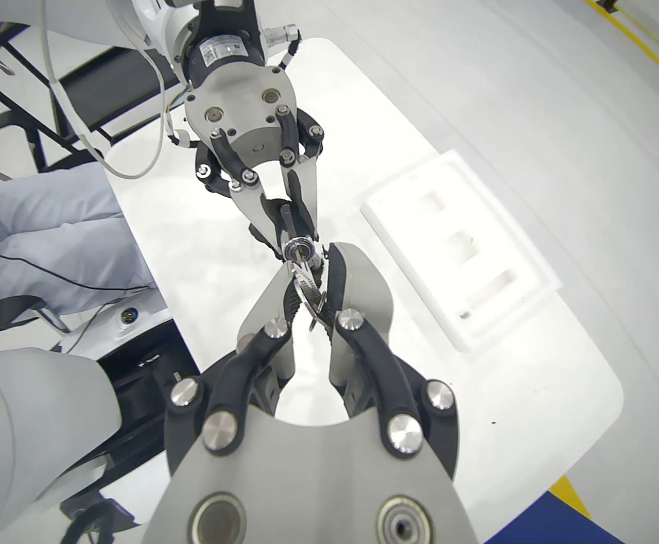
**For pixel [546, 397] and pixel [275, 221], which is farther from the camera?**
pixel [546, 397]

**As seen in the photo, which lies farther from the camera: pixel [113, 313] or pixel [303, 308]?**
pixel [113, 313]

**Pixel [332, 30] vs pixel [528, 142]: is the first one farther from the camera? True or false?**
True.

